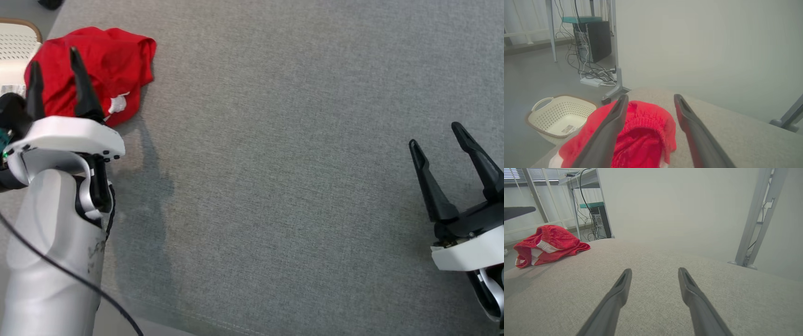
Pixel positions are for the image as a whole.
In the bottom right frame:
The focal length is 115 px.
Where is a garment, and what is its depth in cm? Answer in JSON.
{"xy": [548, 242], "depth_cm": 30.0}
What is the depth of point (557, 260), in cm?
33.4
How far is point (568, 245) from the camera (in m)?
0.341
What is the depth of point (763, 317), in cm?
13.6
